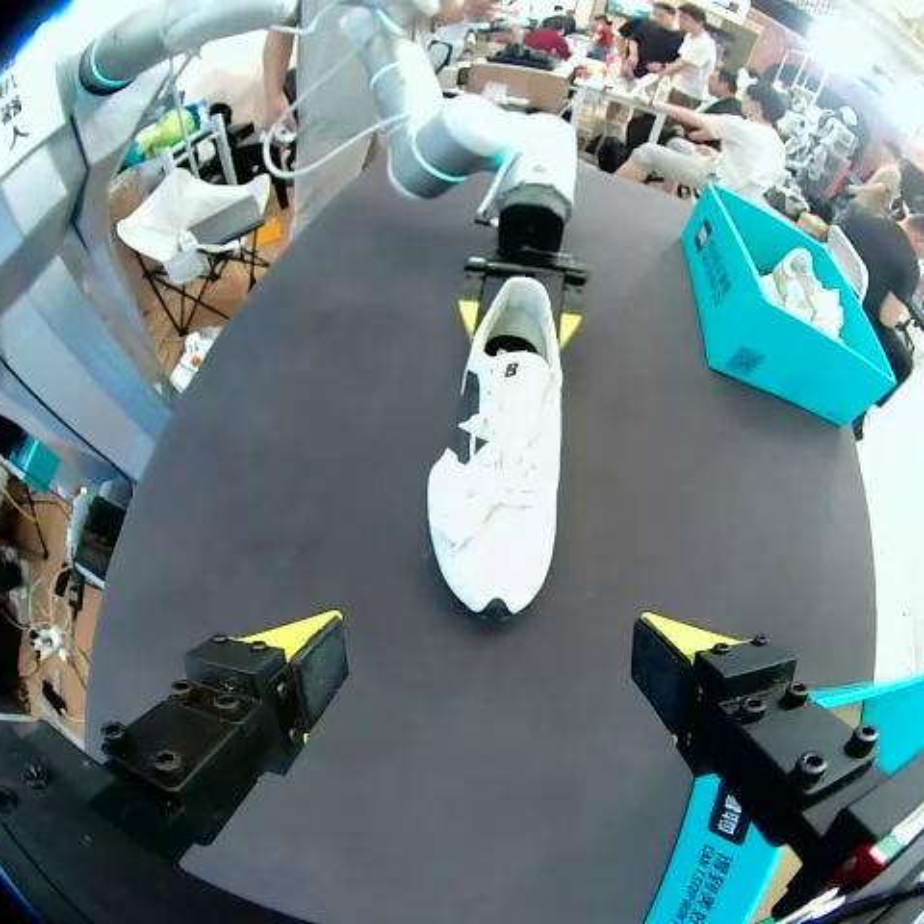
- How much jaw opening does the shoe @ (491, 489) require? Answer in meters.
- 0.086 m
- Camera distance of the black insole @ (495, 341)? Answer in meters.
- 0.365 m
